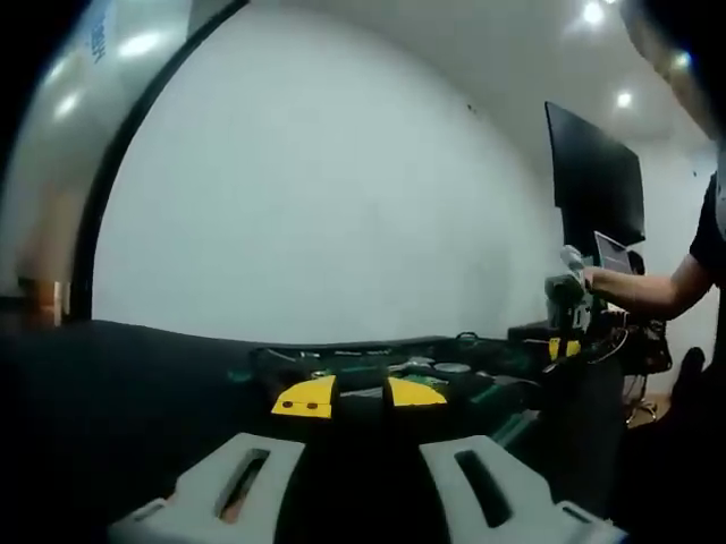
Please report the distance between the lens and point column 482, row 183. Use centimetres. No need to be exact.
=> 124 cm
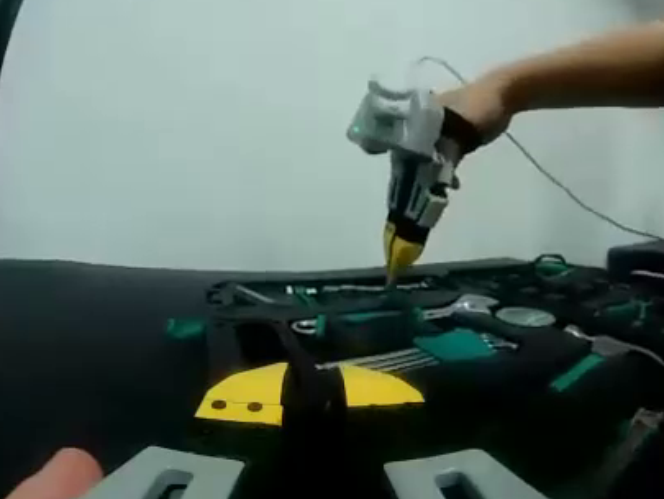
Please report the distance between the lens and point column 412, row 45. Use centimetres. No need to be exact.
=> 68 cm
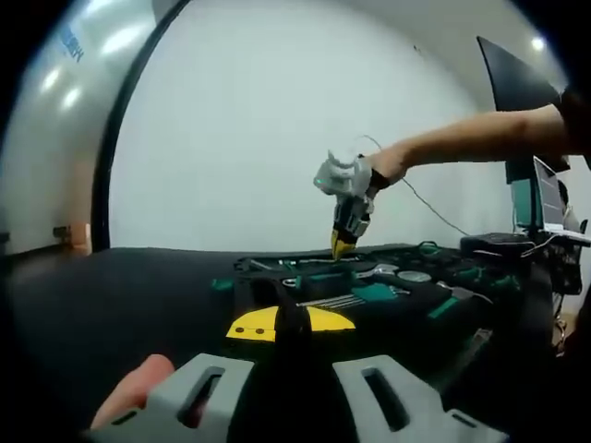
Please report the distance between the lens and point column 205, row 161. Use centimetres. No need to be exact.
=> 56 cm
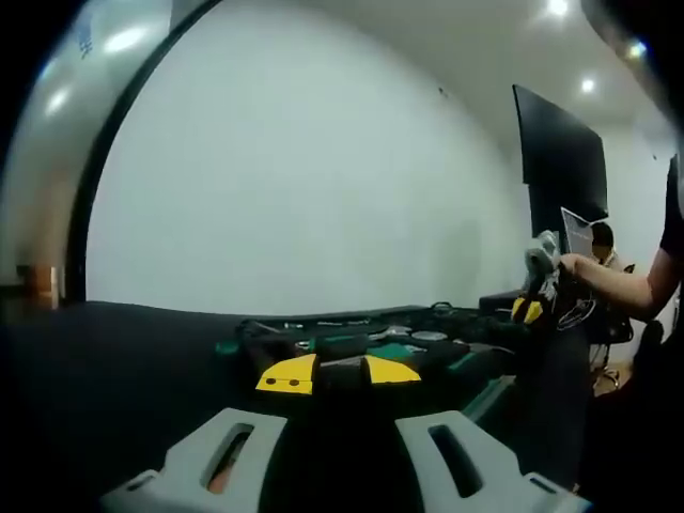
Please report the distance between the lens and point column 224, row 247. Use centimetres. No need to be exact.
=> 57 cm
